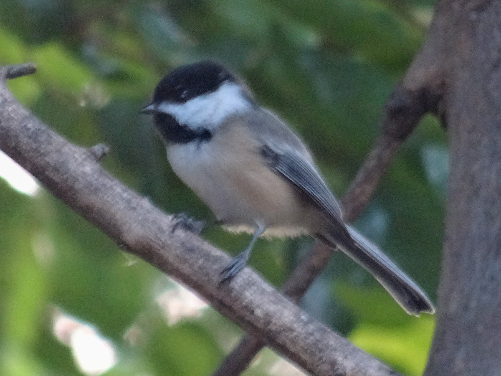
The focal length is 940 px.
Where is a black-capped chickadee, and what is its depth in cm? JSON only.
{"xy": [258, 171], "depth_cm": 33.9}
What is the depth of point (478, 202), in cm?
28.5
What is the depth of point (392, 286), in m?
0.332
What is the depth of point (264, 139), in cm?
34.5
